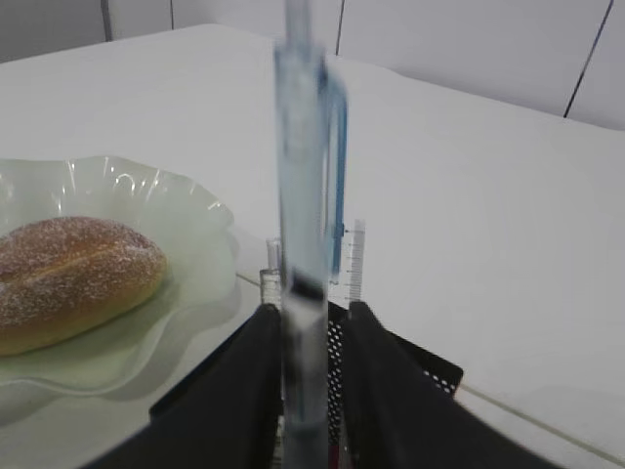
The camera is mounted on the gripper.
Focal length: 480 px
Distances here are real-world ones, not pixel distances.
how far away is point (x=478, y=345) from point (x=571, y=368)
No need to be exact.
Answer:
6cm.
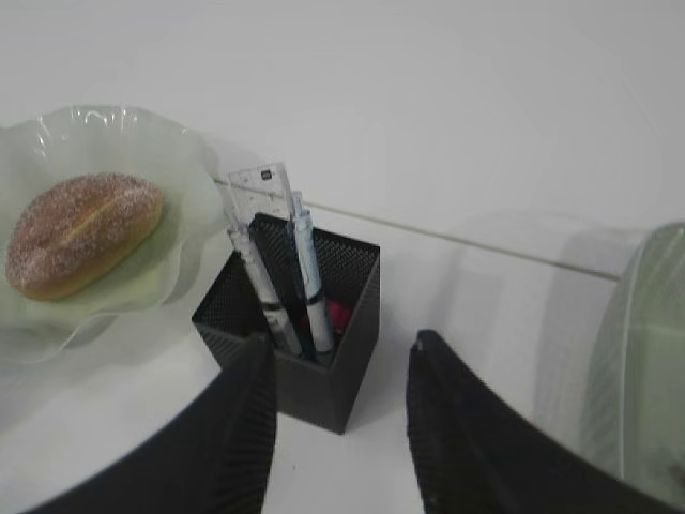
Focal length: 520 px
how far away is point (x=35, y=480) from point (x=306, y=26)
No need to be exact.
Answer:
48cm.
